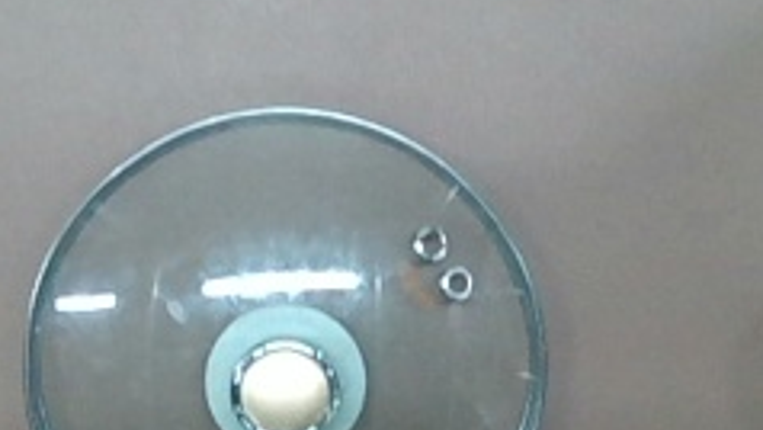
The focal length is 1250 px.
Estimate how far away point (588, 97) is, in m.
0.553
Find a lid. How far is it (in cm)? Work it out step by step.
Location: (283, 361)
Endpoints: (27, 367), (543, 367)
Size in the image = 543 − 27 = 516 px
Real size ≈ 23.7 cm
Distance = focal length × real size ÷ size in the image = 1250 × 23.7 ÷ 516 = 57.4 cm
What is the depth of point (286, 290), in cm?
56.6
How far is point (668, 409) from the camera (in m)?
0.576
